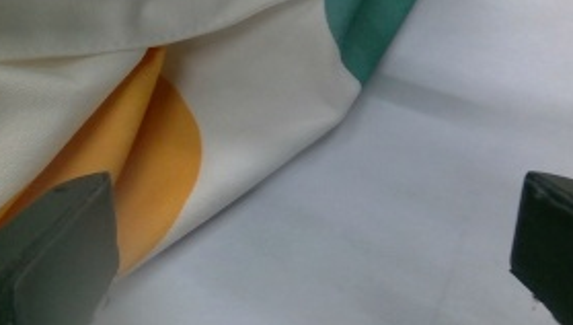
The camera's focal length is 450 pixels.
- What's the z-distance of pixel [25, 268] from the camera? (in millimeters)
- Approx. 62 mm.
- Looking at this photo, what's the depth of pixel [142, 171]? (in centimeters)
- Approx. 16.9 cm.
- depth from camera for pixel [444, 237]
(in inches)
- Approx. 6.1 in.
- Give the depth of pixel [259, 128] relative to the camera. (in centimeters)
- Approx. 17.5 cm.
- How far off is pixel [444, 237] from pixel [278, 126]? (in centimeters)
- Approx. 7.3 cm.
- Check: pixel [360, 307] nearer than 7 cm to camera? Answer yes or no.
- No.
